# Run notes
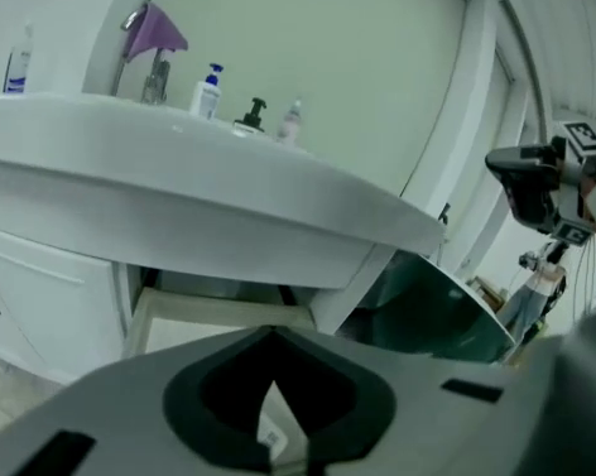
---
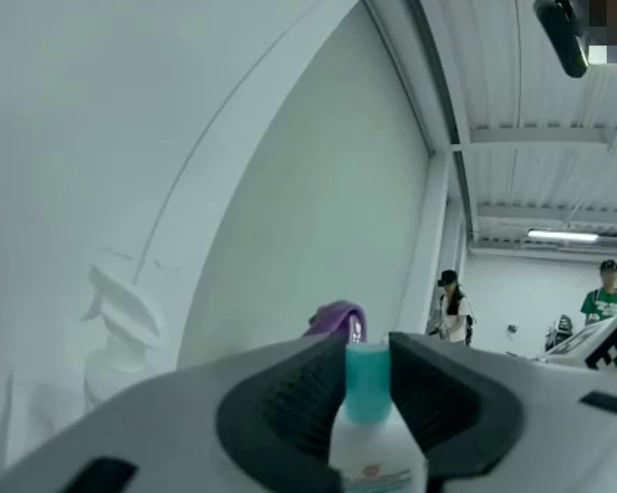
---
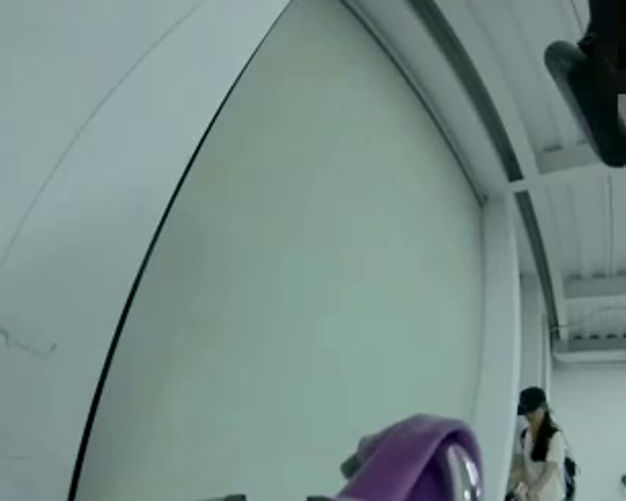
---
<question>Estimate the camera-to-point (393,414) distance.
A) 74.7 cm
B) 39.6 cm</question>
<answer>A</answer>
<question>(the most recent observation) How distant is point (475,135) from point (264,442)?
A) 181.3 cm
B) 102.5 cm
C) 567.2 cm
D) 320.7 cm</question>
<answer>A</answer>
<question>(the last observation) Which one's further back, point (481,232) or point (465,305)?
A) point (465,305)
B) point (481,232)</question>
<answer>B</answer>
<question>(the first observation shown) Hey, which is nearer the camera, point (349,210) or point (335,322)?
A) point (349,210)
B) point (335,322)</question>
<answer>A</answer>
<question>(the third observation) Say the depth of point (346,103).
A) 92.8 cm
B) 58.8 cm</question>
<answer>A</answer>
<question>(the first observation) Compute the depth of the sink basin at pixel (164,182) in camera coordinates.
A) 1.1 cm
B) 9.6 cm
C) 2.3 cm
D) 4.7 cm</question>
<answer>B</answer>
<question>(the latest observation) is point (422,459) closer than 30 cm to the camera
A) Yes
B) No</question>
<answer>A</answer>
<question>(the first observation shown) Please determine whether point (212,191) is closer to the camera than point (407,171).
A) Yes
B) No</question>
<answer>A</answer>
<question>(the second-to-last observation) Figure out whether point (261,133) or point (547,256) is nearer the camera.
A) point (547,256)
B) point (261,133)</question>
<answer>B</answer>
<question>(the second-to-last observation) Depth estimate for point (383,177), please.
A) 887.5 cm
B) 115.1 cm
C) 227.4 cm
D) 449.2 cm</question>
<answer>B</answer>
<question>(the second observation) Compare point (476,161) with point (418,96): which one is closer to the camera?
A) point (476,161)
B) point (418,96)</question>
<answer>B</answer>
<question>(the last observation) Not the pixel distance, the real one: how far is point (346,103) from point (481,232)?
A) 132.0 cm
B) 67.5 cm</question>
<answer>A</answer>
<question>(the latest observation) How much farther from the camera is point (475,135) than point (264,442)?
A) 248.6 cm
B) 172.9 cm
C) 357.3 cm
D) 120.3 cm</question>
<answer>D</answer>
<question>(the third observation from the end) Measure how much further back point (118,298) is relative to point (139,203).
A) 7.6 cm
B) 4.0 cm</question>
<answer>B</answer>
